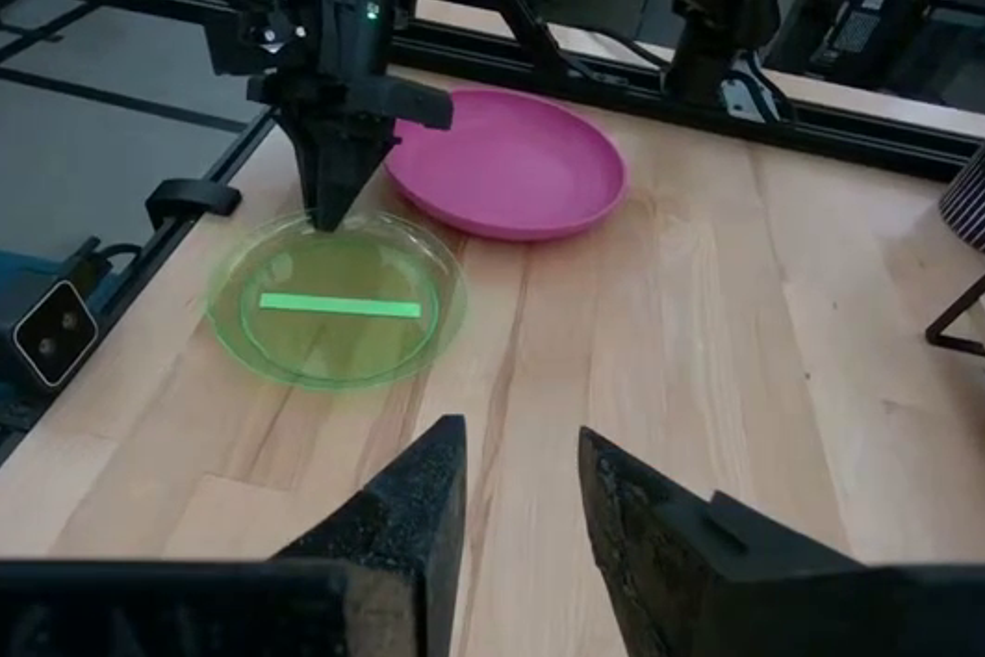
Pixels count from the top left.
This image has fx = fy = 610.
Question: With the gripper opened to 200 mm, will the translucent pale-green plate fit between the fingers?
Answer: Yes.

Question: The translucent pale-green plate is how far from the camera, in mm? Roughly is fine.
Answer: 374 mm.

